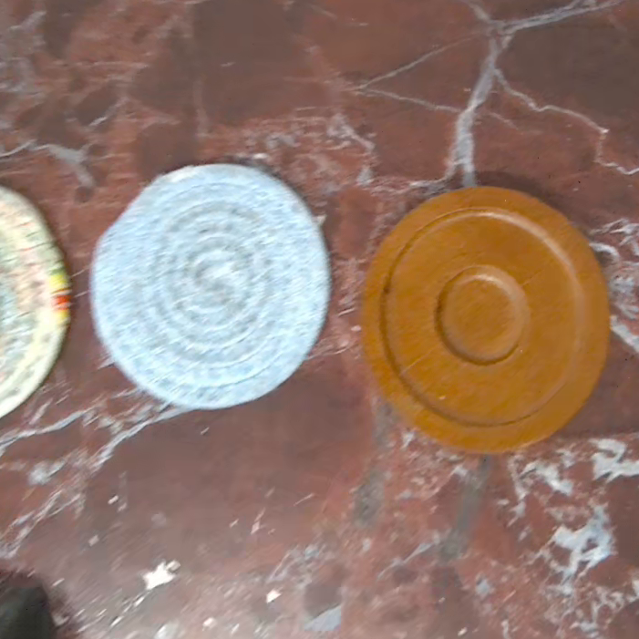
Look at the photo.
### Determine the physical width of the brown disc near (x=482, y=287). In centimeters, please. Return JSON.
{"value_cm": 10.7}

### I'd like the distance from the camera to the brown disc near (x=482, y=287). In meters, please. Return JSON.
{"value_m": 0.277}

